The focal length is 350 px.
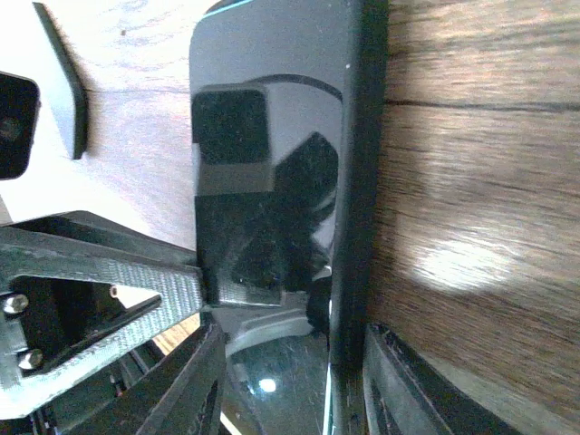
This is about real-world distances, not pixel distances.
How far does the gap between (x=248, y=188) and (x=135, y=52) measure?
12.9cm

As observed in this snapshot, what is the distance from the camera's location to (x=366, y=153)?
0.084 metres

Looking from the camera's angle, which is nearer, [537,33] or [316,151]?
[537,33]

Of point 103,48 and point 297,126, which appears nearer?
point 297,126

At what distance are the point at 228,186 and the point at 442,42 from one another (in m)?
0.075

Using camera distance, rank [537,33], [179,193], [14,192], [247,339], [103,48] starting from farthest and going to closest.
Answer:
[14,192] > [103,48] > [179,193] > [247,339] > [537,33]

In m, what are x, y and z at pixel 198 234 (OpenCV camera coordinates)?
(-0.035, 0.006, 0.136)

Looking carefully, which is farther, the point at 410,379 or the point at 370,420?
the point at 370,420

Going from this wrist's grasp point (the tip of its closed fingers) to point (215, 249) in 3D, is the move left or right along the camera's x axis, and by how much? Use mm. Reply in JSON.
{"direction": "left", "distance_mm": 29}

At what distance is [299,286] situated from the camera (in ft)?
0.349

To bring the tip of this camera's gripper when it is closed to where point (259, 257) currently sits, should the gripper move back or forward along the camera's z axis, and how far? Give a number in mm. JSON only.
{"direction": "forward", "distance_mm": 21}

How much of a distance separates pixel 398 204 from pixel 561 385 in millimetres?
49

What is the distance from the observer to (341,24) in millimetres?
80

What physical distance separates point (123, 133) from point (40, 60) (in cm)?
18.4

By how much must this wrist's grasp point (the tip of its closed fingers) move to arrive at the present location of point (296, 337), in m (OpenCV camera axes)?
(0.001, 0.003, 0.016)

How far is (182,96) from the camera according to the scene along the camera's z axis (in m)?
0.159

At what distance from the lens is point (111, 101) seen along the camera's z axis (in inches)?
9.17

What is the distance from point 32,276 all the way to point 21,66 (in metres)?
0.419

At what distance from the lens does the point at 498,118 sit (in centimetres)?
6.8

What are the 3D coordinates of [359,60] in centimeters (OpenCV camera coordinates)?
(1.6, -3.5, 7.9)

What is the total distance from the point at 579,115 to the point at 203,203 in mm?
108

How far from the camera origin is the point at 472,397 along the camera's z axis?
8.4 cm

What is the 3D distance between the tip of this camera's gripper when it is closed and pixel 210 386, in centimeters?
2.4

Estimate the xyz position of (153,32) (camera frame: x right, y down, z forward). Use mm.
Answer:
(-65, -89, 168)

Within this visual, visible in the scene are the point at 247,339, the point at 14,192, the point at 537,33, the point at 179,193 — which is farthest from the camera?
the point at 14,192

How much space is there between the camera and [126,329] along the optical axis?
5.11 inches

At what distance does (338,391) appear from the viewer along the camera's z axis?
0.100 meters
